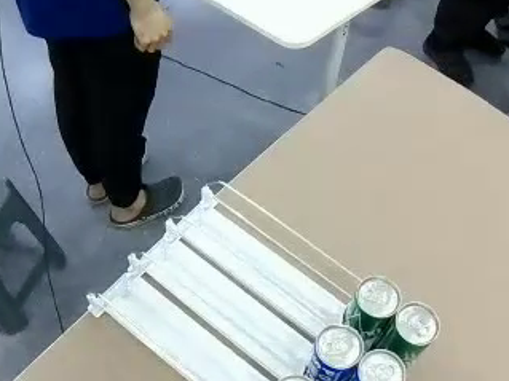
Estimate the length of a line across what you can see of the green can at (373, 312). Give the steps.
Actual span ~ 5.2 cm
Edges: (351, 299), (391, 323)
Span in the image = sqrt((391 - 351)**2 + (323 - 299)**2) = 47 px
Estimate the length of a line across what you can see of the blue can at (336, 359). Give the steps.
Actual span ~ 4.5 cm
Edges: (314, 349), (353, 368)
Span in the image = sqrt((353 - 314)**2 + (368 - 349)**2) = 43 px
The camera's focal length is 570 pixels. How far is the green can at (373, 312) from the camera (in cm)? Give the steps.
Depth = focal length * actual span / span in the image = 570 * 5.2 / 47 = 63.1 cm
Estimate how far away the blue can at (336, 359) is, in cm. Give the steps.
Depth = focal length * actual span / span in the image = 570 * 4.5 / 43 = 59.7 cm
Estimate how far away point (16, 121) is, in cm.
207.4
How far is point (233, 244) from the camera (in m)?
0.806
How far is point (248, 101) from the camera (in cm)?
212.5
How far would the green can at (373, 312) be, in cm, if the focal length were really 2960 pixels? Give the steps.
Depth = focal length * actual span / span in the image = 2960 * 5.2 / 47 = 327.5 cm
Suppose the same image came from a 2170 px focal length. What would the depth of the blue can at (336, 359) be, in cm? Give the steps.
Depth = focal length * actual span / span in the image = 2170 * 4.5 / 43 = 227.1 cm
